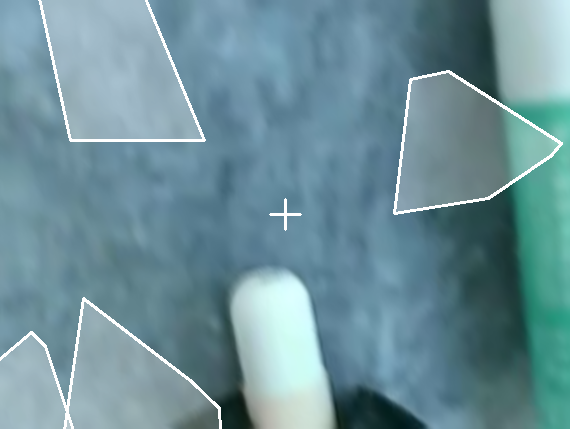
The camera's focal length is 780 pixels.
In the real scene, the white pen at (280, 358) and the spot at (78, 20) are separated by 5.1 cm, point to point.
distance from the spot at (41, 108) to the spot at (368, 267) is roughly 4.9 cm
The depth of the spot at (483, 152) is 10.9 cm.
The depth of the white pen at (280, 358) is 10.7 cm.
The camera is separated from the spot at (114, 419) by 11.6 cm.
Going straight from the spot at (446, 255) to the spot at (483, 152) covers 1.5 cm.
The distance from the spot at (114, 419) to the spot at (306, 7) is 6.5 cm.
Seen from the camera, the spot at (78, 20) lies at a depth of 10.4 cm.
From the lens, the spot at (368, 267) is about 11.2 cm away.
